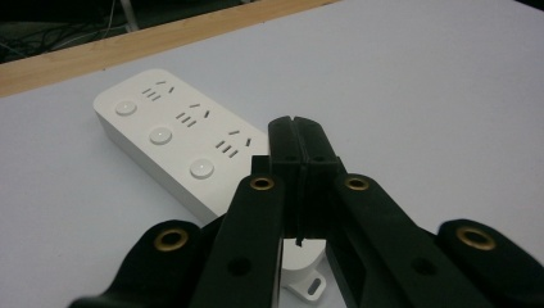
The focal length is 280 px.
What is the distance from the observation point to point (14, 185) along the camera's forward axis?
0.203 m

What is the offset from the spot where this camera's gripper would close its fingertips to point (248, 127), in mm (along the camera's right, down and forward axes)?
(-23, -15, 100)

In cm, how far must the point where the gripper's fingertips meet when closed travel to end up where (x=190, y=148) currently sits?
10.5

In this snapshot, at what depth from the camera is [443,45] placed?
14.09 inches

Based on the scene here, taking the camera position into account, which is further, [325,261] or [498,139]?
[498,139]

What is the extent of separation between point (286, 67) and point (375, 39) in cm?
13.7

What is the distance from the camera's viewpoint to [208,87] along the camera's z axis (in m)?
0.283

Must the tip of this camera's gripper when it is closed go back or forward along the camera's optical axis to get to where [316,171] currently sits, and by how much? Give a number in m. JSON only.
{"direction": "back", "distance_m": 0.024}

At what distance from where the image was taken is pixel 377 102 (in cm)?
28.1

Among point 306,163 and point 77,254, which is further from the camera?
point 77,254

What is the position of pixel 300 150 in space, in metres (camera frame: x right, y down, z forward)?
(0.009, -0.001, 0.092)

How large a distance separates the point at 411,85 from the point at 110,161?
0.988 feet

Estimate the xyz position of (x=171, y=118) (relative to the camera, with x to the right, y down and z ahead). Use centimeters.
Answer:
(-7.6, -2.7, 20.9)

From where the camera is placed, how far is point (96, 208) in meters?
0.195

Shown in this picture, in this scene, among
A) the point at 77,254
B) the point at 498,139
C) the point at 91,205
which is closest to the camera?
the point at 77,254

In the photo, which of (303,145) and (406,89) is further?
(406,89)

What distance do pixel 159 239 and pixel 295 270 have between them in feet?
0.323

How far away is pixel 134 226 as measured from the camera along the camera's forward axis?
0.616ft

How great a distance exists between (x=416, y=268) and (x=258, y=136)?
157 mm

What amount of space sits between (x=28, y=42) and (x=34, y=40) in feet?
0.090

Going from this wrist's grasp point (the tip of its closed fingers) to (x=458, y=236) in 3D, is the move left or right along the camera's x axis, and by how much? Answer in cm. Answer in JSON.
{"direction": "right", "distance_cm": 3.6}

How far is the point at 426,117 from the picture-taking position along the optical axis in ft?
0.884

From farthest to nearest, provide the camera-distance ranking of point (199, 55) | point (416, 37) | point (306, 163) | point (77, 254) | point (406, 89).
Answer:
point (416, 37) > point (199, 55) > point (406, 89) > point (77, 254) > point (306, 163)

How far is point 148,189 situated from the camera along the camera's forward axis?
20.6 centimetres

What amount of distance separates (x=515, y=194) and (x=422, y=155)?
0.236ft

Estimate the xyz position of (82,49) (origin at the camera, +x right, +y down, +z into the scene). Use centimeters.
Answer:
(-23.6, -13.1, 34.4)

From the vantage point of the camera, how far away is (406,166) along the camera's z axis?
0.757ft
